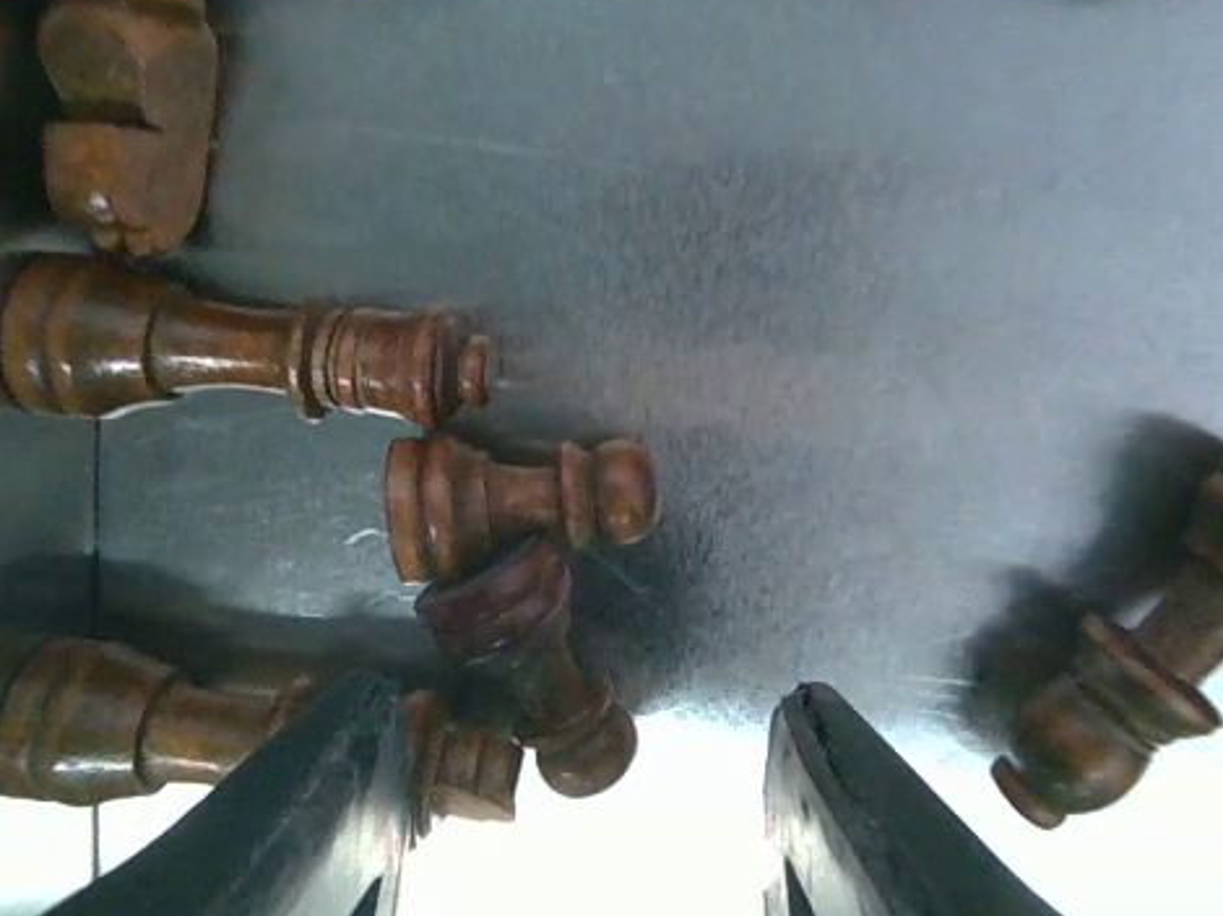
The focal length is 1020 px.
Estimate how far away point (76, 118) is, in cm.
10.2
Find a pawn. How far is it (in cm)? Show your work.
Location: (459, 506)
Endpoints: (389, 513), (653, 491)
Size in the image = sqrt((653 - 389)**2 + (513 - 491)**2) = 265 px
Actual size ~ 2.8 cm
Distance from the camera = focal length * actual size / size in the image = 1020 * 2.8 / 265 = 10.8 cm
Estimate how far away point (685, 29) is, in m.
0.108
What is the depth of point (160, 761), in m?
0.107
